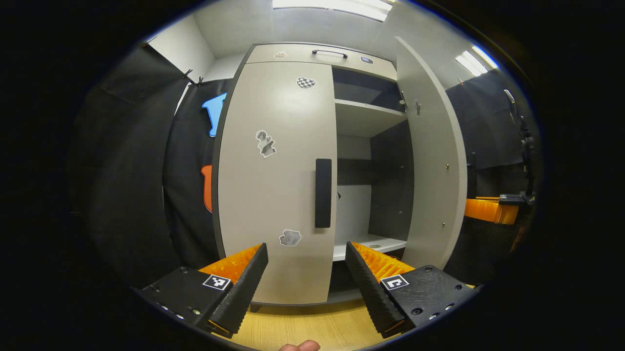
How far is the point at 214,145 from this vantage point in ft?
0.87

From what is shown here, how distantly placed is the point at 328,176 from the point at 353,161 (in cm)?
36.9

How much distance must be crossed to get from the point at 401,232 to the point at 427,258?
139 millimetres

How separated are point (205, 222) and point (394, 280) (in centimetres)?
73.4

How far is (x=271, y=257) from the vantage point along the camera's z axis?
284 mm

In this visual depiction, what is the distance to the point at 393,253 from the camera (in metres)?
0.39

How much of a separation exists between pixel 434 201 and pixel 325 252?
287 mm

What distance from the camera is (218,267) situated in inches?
3.28

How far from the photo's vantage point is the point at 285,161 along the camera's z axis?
0.29 metres

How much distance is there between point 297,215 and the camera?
0.29m

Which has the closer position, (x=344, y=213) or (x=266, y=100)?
(x=266, y=100)

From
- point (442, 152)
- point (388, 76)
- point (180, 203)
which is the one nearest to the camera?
point (442, 152)

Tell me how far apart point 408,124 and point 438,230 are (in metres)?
0.33

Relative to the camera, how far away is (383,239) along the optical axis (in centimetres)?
45.7

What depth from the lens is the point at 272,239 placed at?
0.29m

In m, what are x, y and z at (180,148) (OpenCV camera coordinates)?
(-0.637, -0.165, 0.552)

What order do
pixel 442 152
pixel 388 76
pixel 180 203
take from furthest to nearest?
pixel 180 203
pixel 388 76
pixel 442 152

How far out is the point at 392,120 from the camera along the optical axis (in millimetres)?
395

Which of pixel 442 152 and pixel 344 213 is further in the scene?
pixel 344 213

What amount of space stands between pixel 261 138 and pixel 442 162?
0.39m

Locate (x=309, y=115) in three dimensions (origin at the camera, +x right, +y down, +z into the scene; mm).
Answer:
(-4, -149, 303)

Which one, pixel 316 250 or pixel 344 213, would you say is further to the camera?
pixel 344 213

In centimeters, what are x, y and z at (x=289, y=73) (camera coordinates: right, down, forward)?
(-5.3, -29.3, 30.2)
